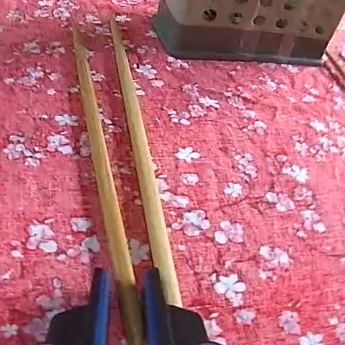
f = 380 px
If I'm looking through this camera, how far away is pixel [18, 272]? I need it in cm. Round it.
12 cm
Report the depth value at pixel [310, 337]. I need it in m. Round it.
0.13 m
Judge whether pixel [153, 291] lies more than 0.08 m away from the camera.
yep
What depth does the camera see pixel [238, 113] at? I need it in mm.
203 mm
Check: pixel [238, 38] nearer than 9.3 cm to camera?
nope
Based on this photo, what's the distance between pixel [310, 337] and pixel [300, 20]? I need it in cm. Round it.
19 cm
